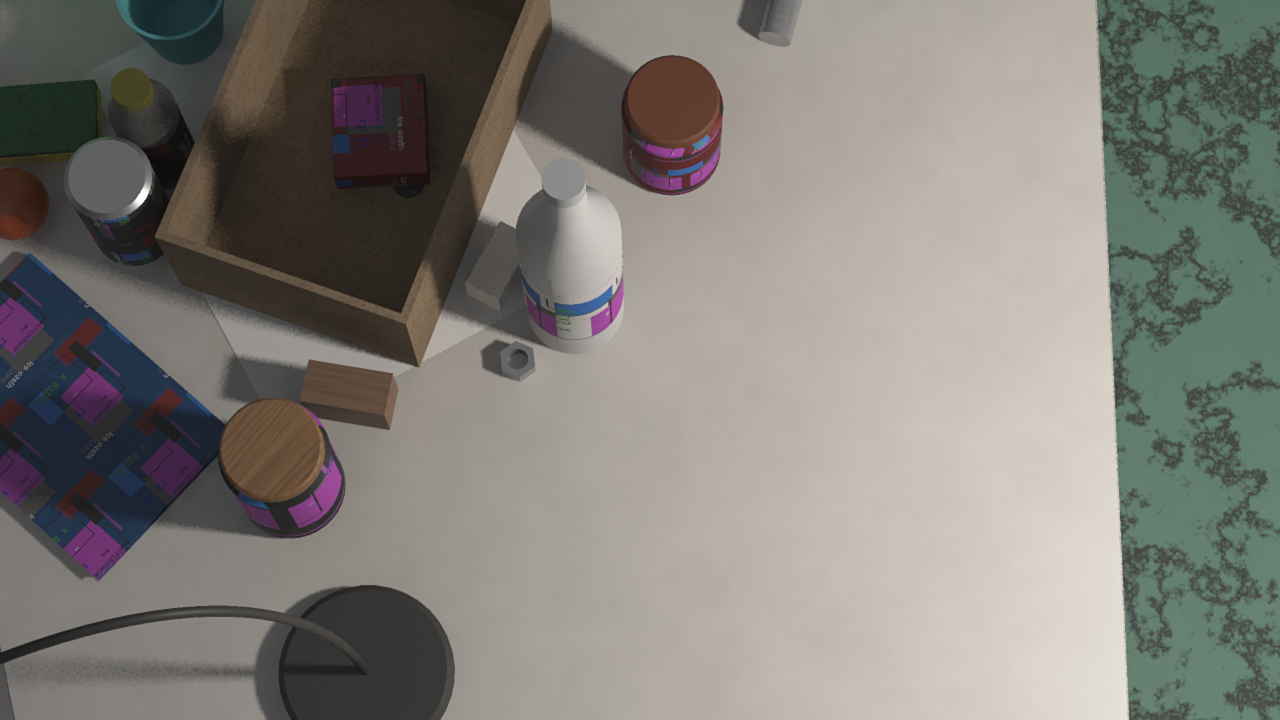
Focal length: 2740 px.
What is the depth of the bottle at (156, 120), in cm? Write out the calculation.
Real span: about 4.4 cm
Edges: (132, 142), (176, 103)
Span in pixels = sqrt((176 - 132)^2 + (142 - 103)^2) = 59 px
Distance = focal length * real span / span in pixels = 2740 * 4.4 / 59 = 204.3 cm
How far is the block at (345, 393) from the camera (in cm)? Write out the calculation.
Real span: about 7.1 cm
Edges: (303, 387), (395, 402)
Span in pixels = sqrt((395 - 303)^2 + (402 - 387)^2) = 93 px
Distance = focal length * real span / span in pixels = 2740 * 7.1 / 93 = 209.2 cm
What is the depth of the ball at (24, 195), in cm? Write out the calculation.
Real span: about 5.2 cm
Edges: (24, 237), (25, 170)
Span in pixels = sqrt((25 - 24)^2 + (237 - 170)^2) = 67 px
Distance = focal length * real span / span in pixels = 2740 * 5.2 / 67 = 212.7 cm
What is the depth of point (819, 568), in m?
2.09
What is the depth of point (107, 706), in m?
2.06
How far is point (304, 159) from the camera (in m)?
2.18
